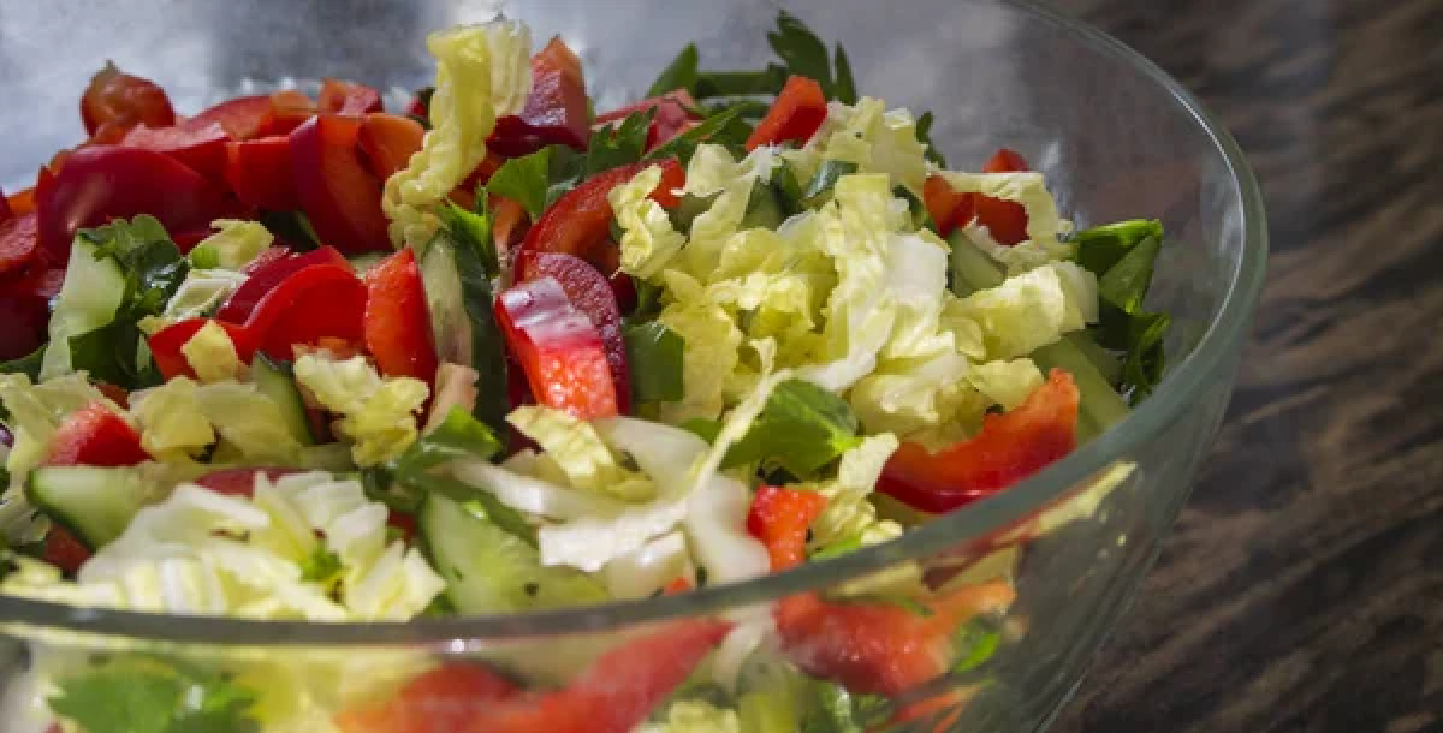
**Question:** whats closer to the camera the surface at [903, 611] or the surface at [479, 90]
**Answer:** surface at [903, 611]

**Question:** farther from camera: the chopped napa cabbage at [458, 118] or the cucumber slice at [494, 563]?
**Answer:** chopped napa cabbage

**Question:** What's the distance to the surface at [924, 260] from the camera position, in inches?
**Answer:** 18.3

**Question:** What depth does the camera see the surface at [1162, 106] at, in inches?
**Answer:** 21.0

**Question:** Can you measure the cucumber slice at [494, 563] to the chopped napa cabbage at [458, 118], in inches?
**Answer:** 5.7

